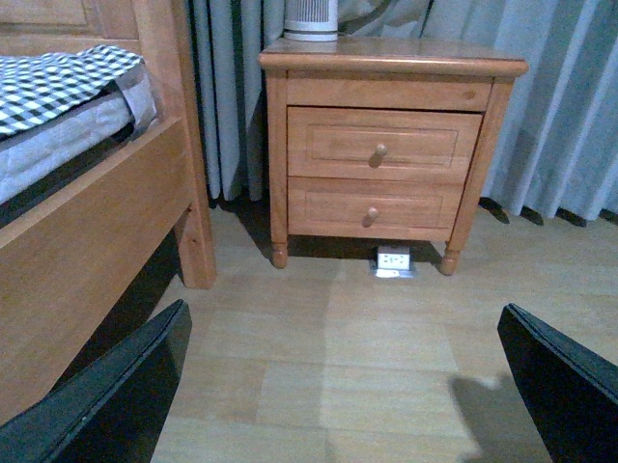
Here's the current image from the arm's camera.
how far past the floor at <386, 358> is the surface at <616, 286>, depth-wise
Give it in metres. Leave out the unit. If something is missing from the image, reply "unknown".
0.20

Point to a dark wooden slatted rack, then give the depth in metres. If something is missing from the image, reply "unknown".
unknown

